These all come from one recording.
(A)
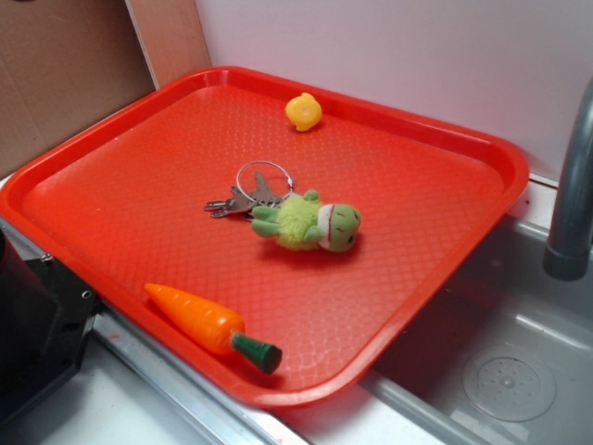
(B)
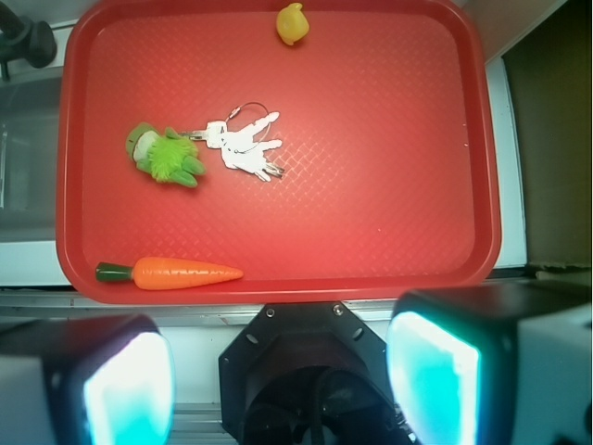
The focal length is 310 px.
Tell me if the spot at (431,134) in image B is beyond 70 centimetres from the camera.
Nope.

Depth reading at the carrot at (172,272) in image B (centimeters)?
26.3 centimetres.

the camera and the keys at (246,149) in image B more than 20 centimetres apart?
Yep.

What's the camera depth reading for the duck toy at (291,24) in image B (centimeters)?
28.0 centimetres.

